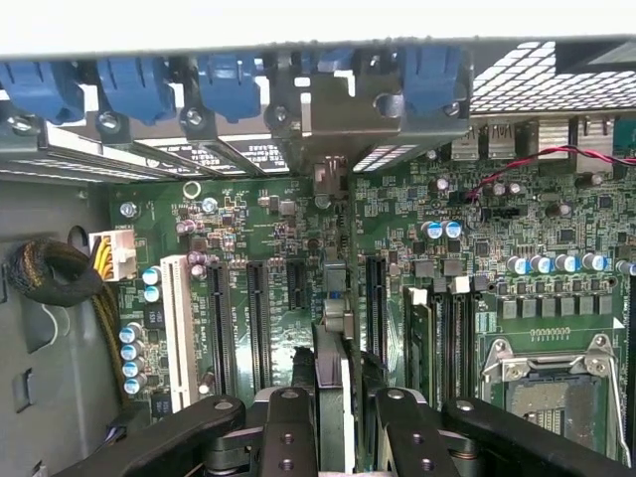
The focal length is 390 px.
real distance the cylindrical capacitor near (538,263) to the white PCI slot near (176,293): 18.6 centimetres
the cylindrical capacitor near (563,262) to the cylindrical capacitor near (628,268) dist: 3.8 centimetres
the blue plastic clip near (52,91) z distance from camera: 7.9 centimetres
